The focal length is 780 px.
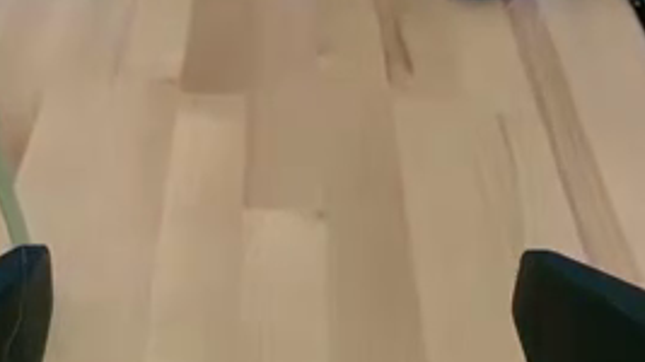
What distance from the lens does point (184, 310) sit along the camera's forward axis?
0.415 metres

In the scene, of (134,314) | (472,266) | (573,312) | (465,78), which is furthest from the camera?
(465,78)

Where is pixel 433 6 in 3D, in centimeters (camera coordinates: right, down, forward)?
(8.2, -13.4, 60.9)

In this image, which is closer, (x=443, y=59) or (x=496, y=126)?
(x=496, y=126)

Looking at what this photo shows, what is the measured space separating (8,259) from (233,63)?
464 mm

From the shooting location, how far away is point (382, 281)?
0.437m

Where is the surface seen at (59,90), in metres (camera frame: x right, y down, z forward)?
(-0.184, -0.063, 0.523)

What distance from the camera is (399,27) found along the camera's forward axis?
0.588 metres

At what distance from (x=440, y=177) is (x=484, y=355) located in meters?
0.120

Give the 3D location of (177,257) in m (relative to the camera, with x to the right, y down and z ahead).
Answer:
(-0.083, 0.043, 0.438)

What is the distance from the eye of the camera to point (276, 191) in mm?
475

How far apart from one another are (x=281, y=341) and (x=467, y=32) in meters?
0.293

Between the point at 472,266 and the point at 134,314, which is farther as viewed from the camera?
the point at 472,266

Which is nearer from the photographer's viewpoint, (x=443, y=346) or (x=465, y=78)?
(x=443, y=346)

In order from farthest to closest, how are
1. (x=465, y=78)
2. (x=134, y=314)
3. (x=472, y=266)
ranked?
(x=465, y=78), (x=472, y=266), (x=134, y=314)

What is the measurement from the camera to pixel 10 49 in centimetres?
55.0

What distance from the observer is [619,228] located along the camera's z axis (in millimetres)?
475

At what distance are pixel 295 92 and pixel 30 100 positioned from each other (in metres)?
0.183

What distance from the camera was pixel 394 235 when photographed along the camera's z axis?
1.504 ft

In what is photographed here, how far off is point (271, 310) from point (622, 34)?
34.8cm

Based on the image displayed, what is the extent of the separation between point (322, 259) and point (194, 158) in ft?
0.356

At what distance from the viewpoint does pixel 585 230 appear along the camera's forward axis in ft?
1.548

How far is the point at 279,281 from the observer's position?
0.432 meters
